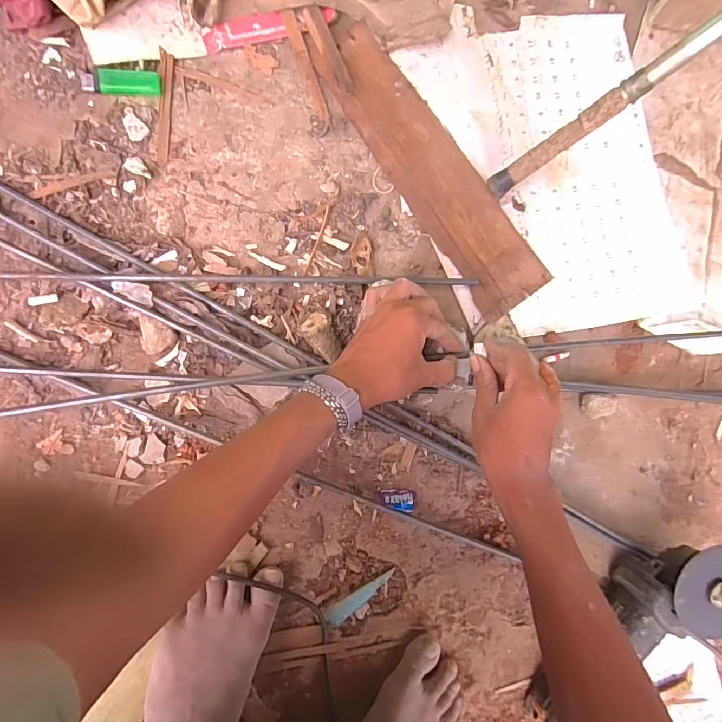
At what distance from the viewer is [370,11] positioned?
1.722ft

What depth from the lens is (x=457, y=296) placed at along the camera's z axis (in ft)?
1.765

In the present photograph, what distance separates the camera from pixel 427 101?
1.791 ft

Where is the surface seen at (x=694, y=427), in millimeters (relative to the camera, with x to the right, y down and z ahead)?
(442, 88, 574)

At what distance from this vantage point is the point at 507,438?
36.9 centimetres

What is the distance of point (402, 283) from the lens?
42.8 centimetres

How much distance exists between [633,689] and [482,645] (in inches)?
9.79

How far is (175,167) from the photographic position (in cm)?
49.7

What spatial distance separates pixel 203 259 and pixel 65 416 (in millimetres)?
221

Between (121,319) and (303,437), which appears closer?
(303,437)

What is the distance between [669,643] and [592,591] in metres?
0.366

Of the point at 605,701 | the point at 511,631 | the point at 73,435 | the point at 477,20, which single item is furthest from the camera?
the point at 477,20

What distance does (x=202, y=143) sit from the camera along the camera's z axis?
50.2cm

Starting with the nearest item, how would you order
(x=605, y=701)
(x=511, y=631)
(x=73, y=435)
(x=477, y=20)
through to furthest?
(x=605, y=701) → (x=73, y=435) → (x=511, y=631) → (x=477, y=20)

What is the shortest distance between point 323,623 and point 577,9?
85.9cm

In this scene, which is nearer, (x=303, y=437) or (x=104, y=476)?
(x=303, y=437)

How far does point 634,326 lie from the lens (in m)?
0.564

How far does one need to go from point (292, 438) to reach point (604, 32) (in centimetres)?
69.6

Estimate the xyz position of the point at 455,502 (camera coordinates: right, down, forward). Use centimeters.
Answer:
(11.3, 17.0, 51.9)

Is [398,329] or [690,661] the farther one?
[690,661]

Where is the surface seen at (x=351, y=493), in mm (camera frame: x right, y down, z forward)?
(-11, 154, 502)

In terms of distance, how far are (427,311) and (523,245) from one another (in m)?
0.207

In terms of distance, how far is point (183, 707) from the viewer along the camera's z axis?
40.5cm
